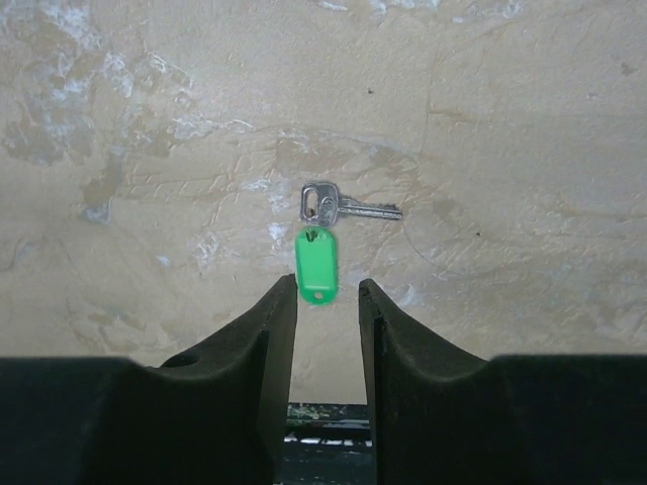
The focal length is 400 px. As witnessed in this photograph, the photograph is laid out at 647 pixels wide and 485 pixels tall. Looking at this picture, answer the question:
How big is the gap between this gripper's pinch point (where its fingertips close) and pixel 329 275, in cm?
7.1

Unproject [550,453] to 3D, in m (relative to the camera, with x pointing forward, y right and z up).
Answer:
(0.029, 0.017, -0.015)

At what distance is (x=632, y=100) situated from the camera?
167 mm

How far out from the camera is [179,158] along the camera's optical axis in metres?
0.214

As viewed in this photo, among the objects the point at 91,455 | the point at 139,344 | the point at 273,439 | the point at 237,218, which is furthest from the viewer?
the point at 139,344

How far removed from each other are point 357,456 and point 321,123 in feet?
0.724

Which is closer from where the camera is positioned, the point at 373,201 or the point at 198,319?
the point at 373,201

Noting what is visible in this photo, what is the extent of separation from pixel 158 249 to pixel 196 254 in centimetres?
2.5

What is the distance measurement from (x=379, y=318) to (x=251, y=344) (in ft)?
0.111

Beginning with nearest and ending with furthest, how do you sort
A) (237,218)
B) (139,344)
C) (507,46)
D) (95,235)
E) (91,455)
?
(91,455)
(507,46)
(237,218)
(95,235)
(139,344)

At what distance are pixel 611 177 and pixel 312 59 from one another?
5.82 inches

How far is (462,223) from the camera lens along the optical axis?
20.0cm

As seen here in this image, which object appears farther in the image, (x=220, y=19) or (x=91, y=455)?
(x=220, y=19)

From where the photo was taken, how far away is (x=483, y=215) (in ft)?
0.646

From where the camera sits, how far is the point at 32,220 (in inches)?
9.73

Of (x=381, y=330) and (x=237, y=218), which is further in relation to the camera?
(x=237, y=218)

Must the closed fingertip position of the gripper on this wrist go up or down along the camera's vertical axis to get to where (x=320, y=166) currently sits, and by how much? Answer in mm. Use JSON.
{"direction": "up", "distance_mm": 57}

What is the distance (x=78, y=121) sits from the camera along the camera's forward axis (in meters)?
0.216

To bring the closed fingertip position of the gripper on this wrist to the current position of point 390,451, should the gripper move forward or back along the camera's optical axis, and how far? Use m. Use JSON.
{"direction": "back", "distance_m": 0.077}

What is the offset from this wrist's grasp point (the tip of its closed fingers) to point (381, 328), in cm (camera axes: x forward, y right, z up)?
(-5.4, 1.4, -0.4)

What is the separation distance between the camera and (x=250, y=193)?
8.44 inches

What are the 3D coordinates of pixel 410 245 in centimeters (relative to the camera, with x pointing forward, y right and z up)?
(21.0, 4.3, 0.1)

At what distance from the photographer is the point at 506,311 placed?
21.5 centimetres

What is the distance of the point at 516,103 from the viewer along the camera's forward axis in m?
0.175

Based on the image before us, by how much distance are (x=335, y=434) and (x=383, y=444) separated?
0.696ft

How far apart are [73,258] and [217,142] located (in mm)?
131

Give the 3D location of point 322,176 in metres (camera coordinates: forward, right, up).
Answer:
(0.204, -0.004, 0.037)
